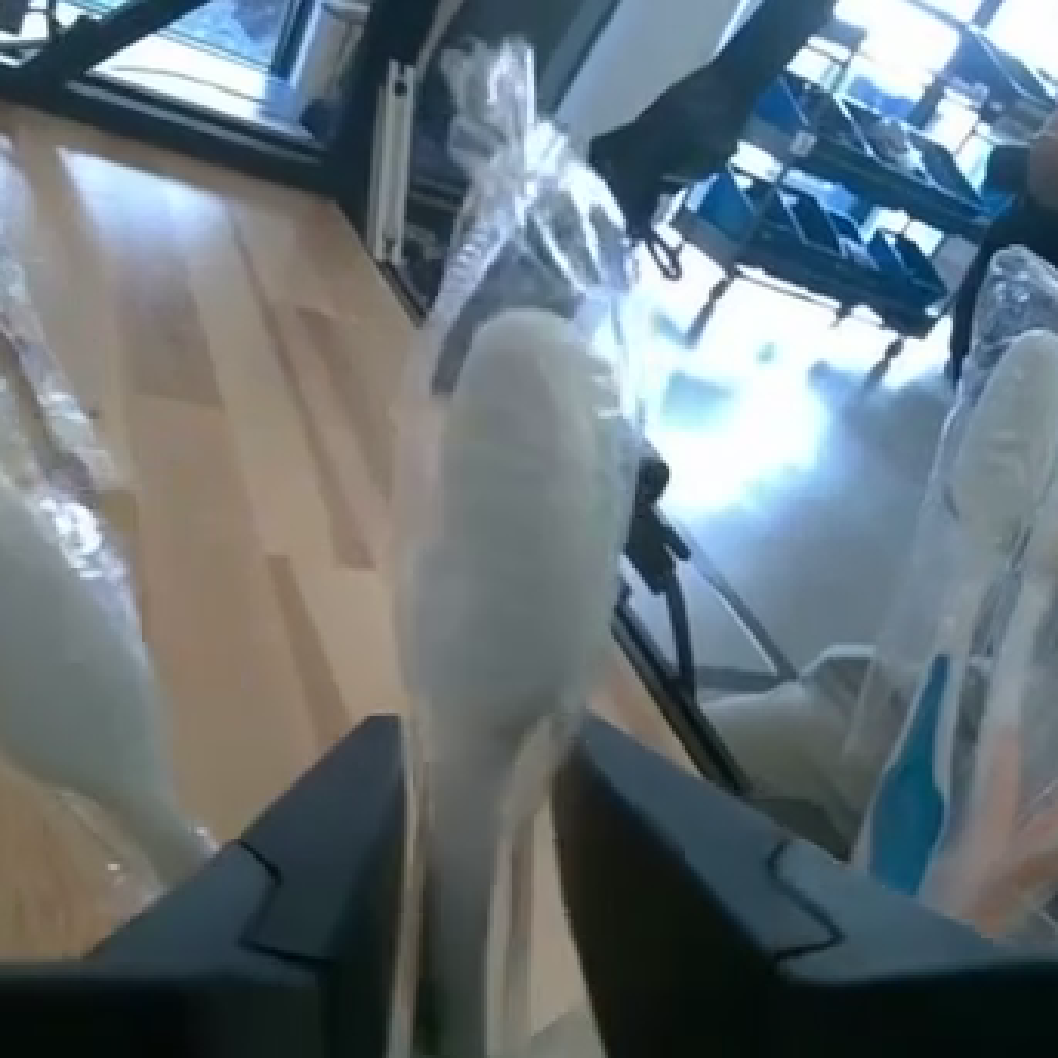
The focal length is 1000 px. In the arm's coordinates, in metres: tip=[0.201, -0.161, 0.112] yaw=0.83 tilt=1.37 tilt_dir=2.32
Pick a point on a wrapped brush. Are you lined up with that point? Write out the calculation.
Wrapped brush: at (504, 556)
Where the gripper would land if lowered straight down: (487, 738)
Offset right in the picture ≈ -0.009 m
Offset up in the picture ≈ -0.002 m
Picture right, in the arm's axes = (cos(yaw), sin(yaw)) = (cos(0.83), sin(0.83)) = (0.675, 0.738)
Picture up, in the arm's axes = (-sin(yaw), cos(yaw)) = (-0.738, 0.675)
Move = offset right * picture right + offset up * picture up = -0.009 * (0.675, 0.738) + (-0.002) * (-0.738, 0.675) = (-0.005, -0.008) m
Goal = tip + move = (0.201, -0.161) + (-0.005, -0.008) = (0.196, -0.169) m
Length of the move = sqrt((-0.005)^2 + (-0.008)^2) = 0.009 m
Lined up (within 0.02 m)? 0.009 < 0.02, so yes
